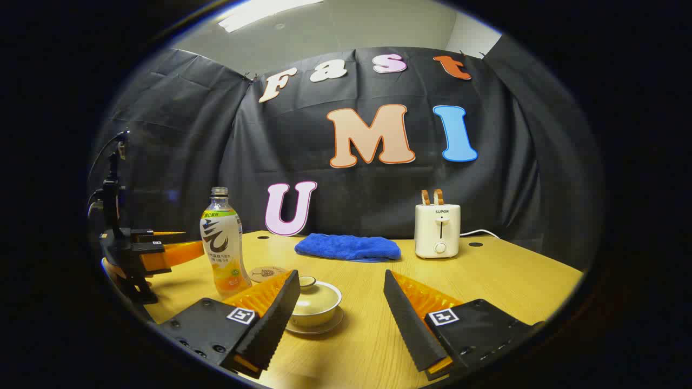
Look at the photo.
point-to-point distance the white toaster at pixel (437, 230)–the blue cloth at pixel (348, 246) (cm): 27.2
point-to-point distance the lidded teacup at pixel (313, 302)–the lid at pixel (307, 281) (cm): 3.0
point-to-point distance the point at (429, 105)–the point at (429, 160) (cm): 31.9
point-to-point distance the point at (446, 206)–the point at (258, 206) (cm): 92.0
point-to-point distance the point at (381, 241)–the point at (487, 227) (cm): 50.2
